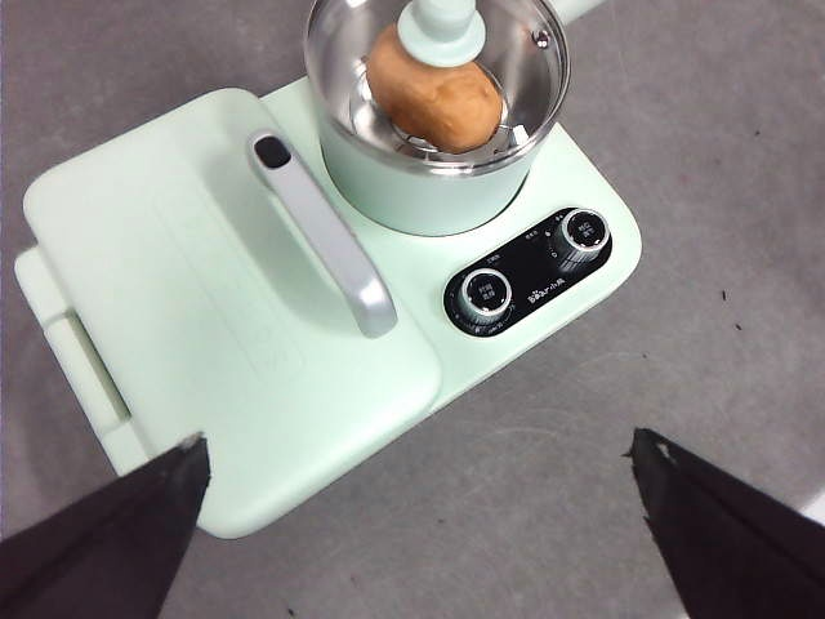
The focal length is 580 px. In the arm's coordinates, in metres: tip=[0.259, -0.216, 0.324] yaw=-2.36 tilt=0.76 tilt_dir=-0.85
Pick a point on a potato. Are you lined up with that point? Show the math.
Potato: pixel (442, 106)
Where the gripper would land if it went straight down: (399, 526)
Offset right in the image ≈ 0.021 m
Offset up in the image ≈ 0.228 m
Image right, in the arm's axes = (cos(yaw), sin(yaw)) = (cos(-2.36), sin(-2.36)) = (-0.710, -0.704)
Image up, in the arm's axes = (-sin(yaw), cos(yaw)) = (0.704, -0.710)
Move = offset right × image right + offset up × image up = 0.021 × (-0.710, -0.704) + 0.228 × (0.704, -0.710) = (0.146, -0.177) m
Goal = tip + move = (0.259, -0.216) + (0.146, -0.177) = (0.405, -0.393) m
Distance to move = √(0.146² + (-0.177)²) = 0.229 m
Lined up (within 0.02 m)? 0.229 ≥ 0.02, so no
